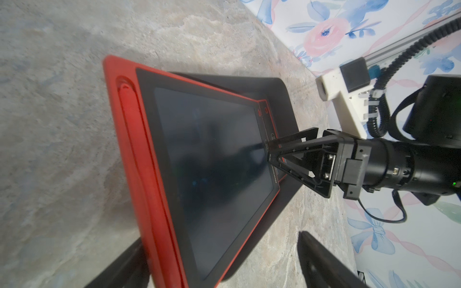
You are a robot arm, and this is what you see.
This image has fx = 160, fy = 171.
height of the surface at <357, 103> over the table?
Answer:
14.2 cm
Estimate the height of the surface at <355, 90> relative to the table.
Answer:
14.4 cm
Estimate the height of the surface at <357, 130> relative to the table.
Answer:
13.7 cm
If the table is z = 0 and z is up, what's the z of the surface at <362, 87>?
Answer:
15.1 cm
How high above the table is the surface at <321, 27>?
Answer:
7.8 cm
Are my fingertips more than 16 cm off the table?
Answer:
no
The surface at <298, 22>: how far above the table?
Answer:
4.3 cm
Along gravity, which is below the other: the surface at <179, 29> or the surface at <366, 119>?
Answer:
the surface at <179, 29>
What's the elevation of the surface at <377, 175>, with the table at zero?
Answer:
14.4 cm
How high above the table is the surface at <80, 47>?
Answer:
0.0 cm
